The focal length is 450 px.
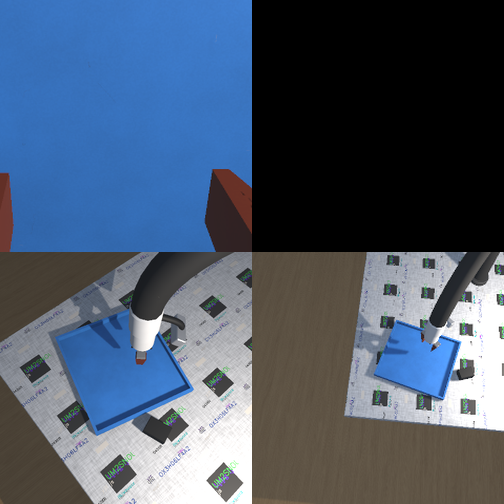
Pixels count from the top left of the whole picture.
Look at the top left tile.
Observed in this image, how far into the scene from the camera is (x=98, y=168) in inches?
6.98

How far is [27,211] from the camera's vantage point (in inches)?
7.20

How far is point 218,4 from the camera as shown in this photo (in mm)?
153

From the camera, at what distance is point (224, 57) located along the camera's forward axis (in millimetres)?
162

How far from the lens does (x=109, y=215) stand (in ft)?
0.619

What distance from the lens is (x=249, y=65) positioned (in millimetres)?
165

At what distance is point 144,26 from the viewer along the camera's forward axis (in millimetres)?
153
